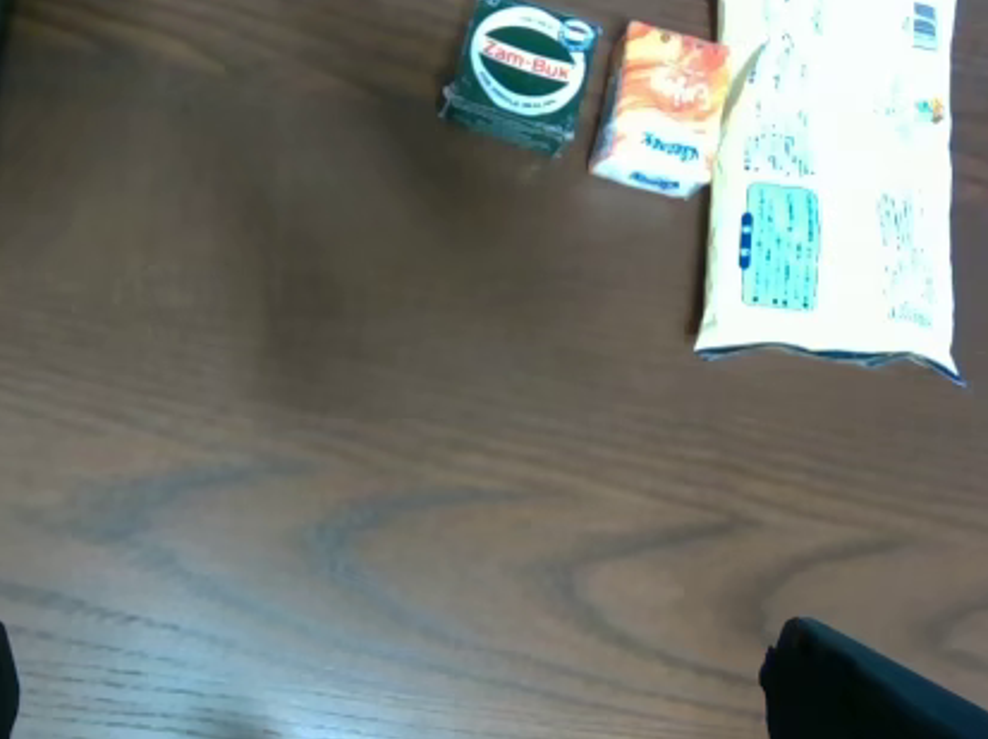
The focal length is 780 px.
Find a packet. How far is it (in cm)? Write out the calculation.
Location: (833, 170)
Edges: (717, 161), (951, 174)
Size in the image = √((951 - 717)² + (174 - 161)²) = 234 px
Actual size ≈ 11.7 cm
Distance = focal length × actual size / size in the image = 780 × 11.7 / 234 = 39.0 cm
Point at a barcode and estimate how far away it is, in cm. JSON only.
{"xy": [922, 22], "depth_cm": 37.7}
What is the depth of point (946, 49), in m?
0.379
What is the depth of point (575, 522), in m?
0.362
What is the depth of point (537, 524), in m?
0.360
